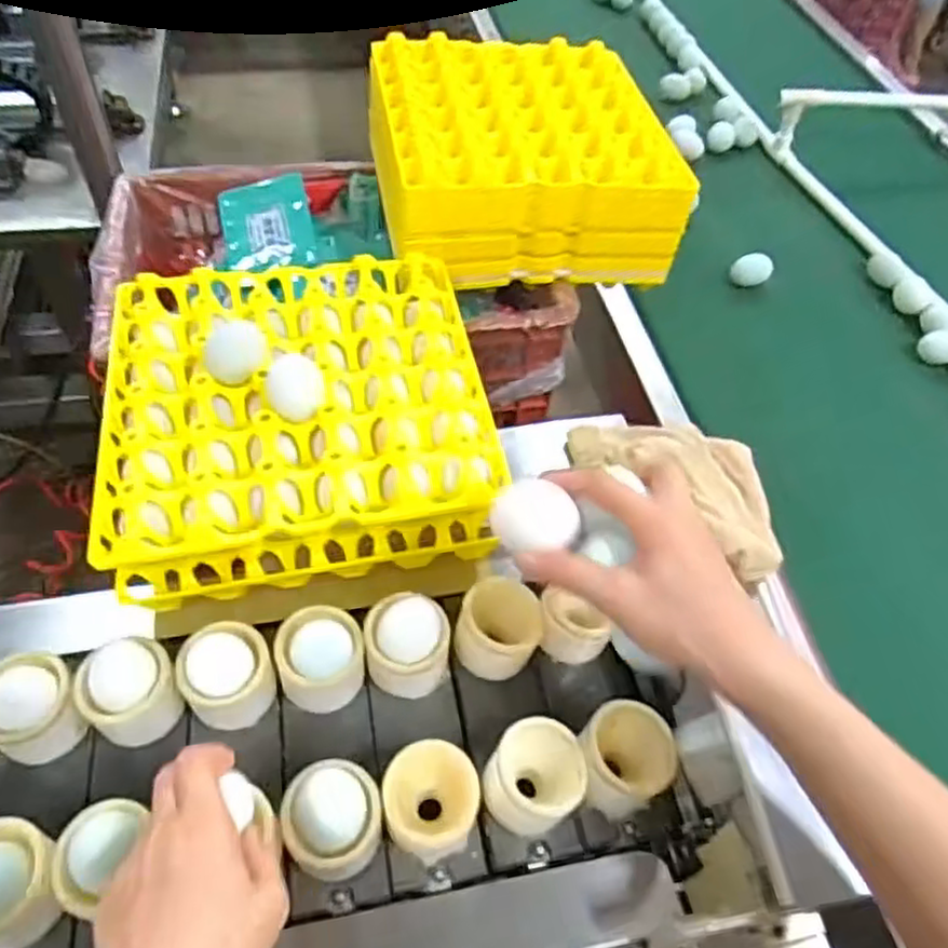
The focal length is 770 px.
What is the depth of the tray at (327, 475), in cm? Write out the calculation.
Edges: (95, 470), (509, 470)
Physical size ~ 33.6 cm
Size in pixels = 509 - 95 = 414 px
Depth = focal length * physical size / size in pixels = 770 * 33.6 / 414 = 62.5 cm
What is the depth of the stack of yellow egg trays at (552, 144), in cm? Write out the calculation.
Edges: (376, 178), (697, 178)
Physical size ~ 34.5 cm
Size in pixels = 697 - 376 = 321 px
Depth = focal length * physical size / size in pixels = 770 * 34.5 / 321 = 82.8 cm
